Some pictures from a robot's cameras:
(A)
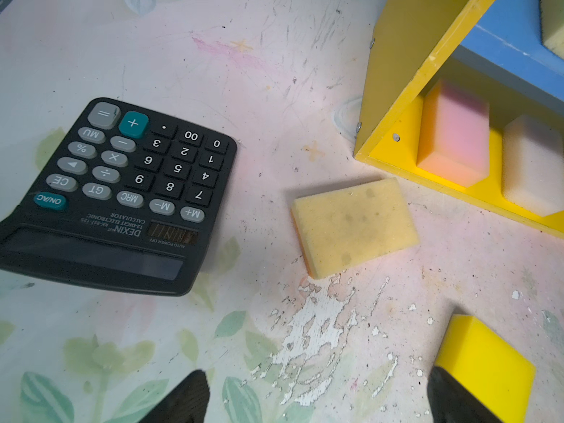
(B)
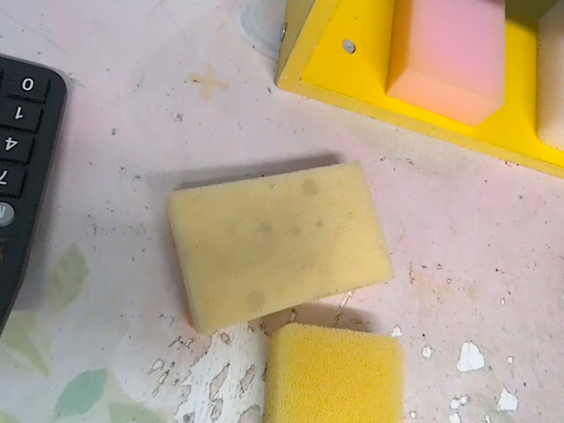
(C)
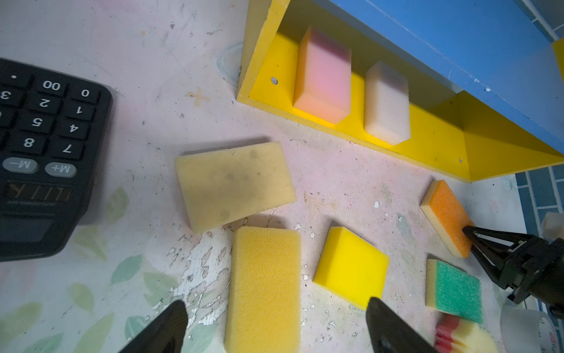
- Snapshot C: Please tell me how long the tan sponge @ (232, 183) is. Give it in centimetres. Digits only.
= 11
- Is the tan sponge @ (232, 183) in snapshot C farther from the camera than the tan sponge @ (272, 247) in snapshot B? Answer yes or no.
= No
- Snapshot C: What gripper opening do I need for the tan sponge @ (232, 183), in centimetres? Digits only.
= 7
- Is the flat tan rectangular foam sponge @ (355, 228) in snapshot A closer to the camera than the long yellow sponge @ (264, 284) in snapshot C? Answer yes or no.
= No
